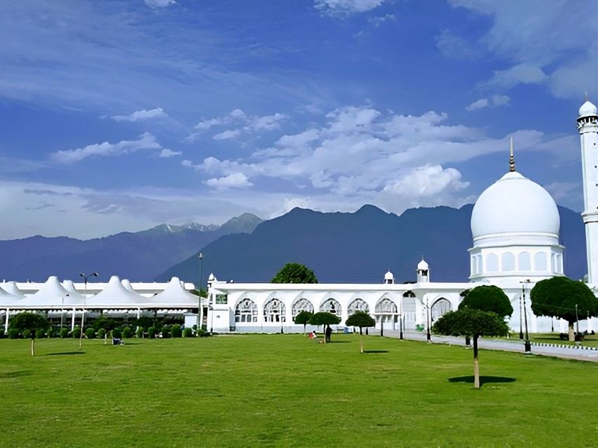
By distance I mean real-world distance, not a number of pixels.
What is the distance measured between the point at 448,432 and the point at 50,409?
947 centimetres

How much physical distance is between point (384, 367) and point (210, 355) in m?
11.4

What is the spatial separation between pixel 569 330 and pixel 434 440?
154ft

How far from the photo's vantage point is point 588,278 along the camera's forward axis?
80313 mm

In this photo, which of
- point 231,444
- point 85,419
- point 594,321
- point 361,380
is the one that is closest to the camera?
point 231,444

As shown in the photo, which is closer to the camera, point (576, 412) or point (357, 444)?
point (357, 444)

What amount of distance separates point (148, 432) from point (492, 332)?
13013 millimetres

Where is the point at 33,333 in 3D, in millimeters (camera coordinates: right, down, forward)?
(-14454, 5959, 36221)

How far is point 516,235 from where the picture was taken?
3035 inches

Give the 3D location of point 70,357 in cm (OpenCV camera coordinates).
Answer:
(-1168, 683, 3403)

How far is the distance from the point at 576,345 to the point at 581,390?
2682cm

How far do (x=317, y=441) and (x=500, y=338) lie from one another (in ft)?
162

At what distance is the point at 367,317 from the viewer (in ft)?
179

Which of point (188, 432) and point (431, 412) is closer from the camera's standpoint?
point (188, 432)

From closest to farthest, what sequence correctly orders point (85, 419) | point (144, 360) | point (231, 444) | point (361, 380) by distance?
1. point (231, 444)
2. point (85, 419)
3. point (361, 380)
4. point (144, 360)

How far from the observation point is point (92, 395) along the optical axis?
1884cm

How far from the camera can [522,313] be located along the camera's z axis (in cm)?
7490

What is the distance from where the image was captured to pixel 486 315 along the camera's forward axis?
2211cm

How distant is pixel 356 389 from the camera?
2032 cm

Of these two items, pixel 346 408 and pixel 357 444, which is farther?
pixel 346 408

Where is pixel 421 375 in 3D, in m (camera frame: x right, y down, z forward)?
(4.44, 5.50, 24.19)

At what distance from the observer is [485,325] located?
2182 centimetres

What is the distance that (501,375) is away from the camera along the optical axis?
2438cm
